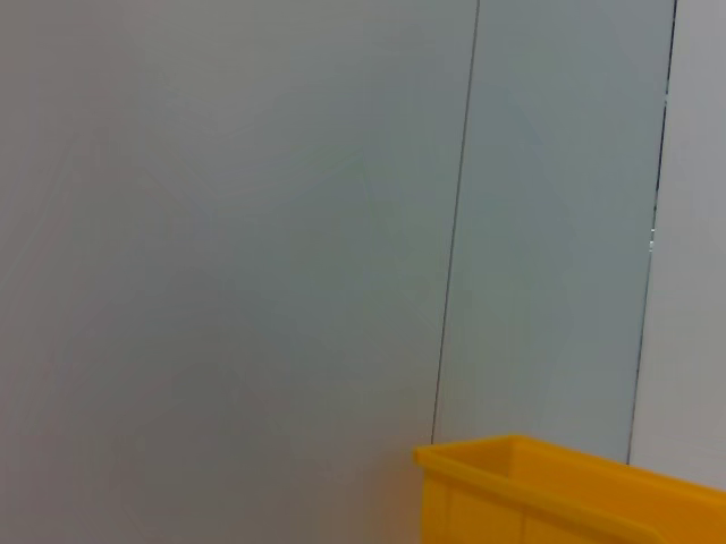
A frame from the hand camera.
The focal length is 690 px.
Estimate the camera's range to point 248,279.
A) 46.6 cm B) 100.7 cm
A
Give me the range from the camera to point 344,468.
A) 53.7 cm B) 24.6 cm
A
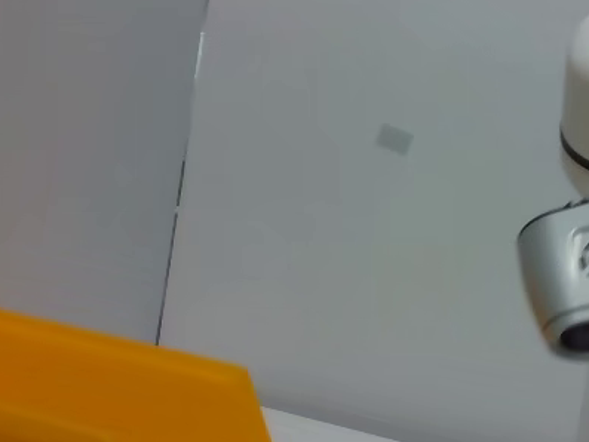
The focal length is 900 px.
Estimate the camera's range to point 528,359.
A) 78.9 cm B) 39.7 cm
A
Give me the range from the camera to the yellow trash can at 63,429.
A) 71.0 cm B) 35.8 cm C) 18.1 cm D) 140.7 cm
B
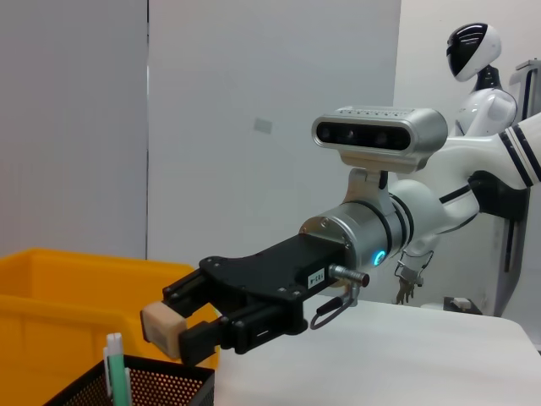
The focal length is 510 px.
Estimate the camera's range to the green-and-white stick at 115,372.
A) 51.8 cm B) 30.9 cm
B
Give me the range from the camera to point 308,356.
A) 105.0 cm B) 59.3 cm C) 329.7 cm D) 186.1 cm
B
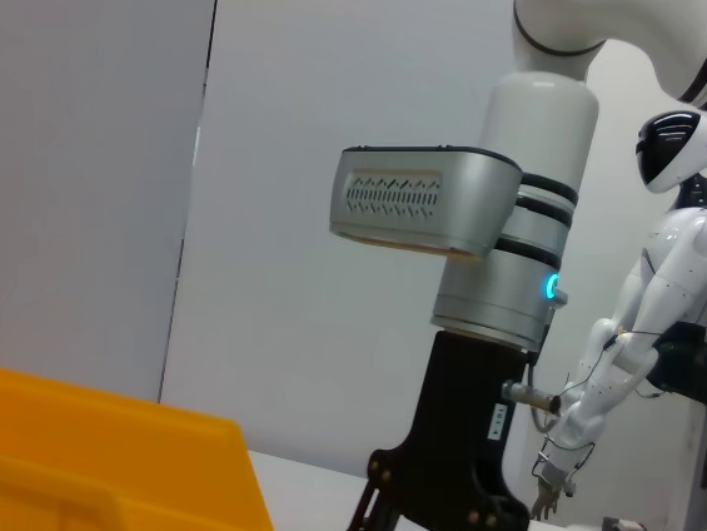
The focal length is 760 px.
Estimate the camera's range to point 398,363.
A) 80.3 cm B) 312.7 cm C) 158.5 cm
A
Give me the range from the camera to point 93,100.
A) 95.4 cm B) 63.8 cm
B
